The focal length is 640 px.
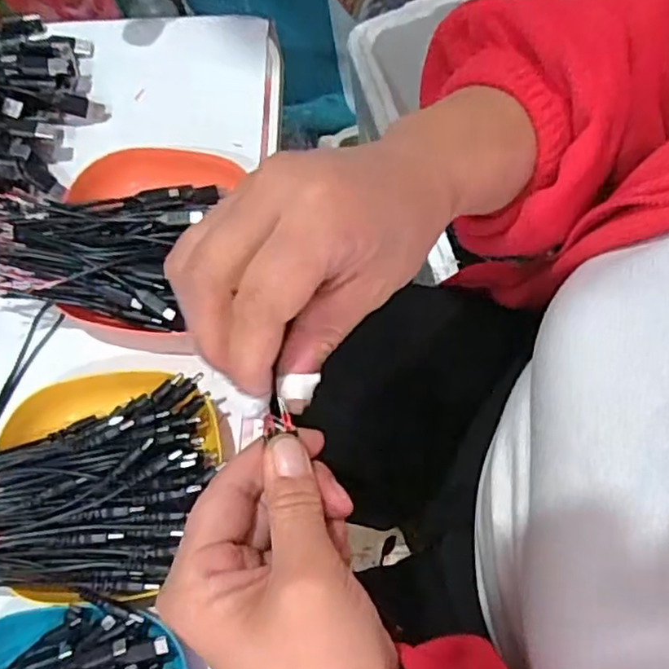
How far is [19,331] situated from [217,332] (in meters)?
0.287

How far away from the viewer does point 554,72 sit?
1.027 feet

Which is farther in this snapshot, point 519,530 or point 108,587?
point 108,587

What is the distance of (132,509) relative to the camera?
14.51 inches

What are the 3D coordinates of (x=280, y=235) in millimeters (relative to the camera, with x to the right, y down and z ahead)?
(-18, -33, 226)

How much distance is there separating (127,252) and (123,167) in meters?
0.084

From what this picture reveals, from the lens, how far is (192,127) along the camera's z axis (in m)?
0.512

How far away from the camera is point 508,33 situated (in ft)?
1.066

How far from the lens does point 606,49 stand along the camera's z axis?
317mm

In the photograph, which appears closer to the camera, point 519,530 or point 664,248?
point 664,248

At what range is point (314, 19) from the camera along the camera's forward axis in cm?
84.7

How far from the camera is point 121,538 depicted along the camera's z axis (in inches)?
14.26

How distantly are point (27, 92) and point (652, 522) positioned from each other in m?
0.504

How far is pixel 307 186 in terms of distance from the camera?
0.227m

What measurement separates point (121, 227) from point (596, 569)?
35.1 cm

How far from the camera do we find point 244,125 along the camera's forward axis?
511mm

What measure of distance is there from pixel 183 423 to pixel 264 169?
0.200 m

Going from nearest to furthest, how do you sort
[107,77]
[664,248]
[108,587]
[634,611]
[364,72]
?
[634,611], [664,248], [108,587], [107,77], [364,72]

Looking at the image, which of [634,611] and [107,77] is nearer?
[634,611]

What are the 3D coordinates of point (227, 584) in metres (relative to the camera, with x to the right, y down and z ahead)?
(-0.036, 0.084, 0.209)

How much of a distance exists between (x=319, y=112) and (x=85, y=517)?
716 mm

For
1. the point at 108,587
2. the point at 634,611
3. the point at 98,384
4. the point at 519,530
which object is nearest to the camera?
the point at 634,611

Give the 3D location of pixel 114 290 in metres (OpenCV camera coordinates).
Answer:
(-0.139, -0.026, 0.423)
